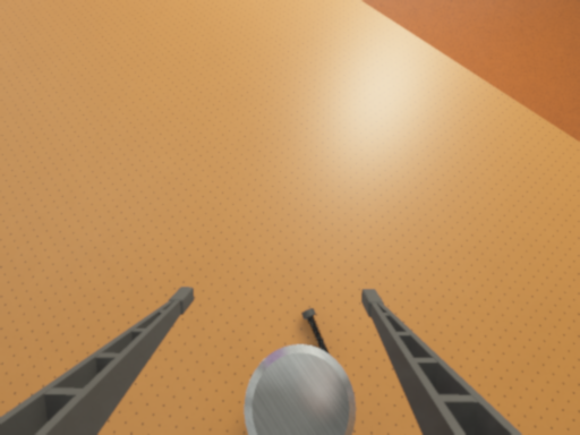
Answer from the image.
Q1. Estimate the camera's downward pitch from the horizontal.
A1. around 64 deg

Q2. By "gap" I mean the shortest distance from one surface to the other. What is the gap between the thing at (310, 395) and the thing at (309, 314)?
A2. around 8 mm

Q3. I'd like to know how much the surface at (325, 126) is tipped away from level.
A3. around 0 deg

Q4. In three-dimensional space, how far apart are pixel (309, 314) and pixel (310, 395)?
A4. around 134 mm

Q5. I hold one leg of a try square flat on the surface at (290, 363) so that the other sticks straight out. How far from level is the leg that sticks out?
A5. around 90 deg

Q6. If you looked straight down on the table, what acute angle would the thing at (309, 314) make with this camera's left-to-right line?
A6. around 67 deg

